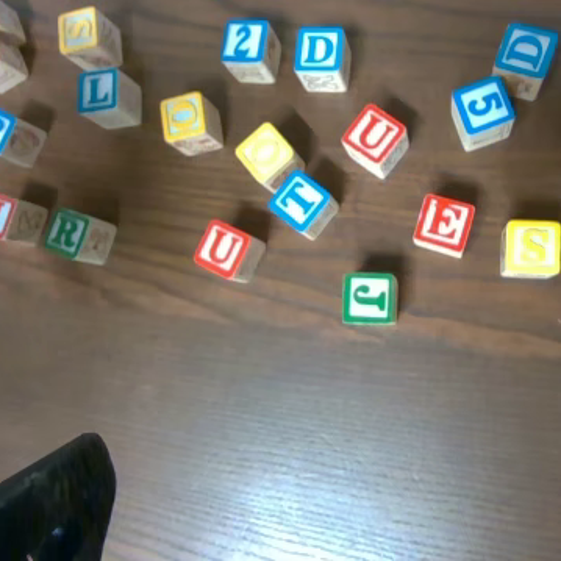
In a left-right flipped copy of this picture, which side would the red-faced cube at (446, 214) be on relative to the yellow cube at (533, 238), left or right?
=> right
So that the arms' paths don't cross, which object should the left-hand arm in the image handle, the red-faced cube at (446, 214) or the yellow cube at (533, 238)?
=> the red-faced cube
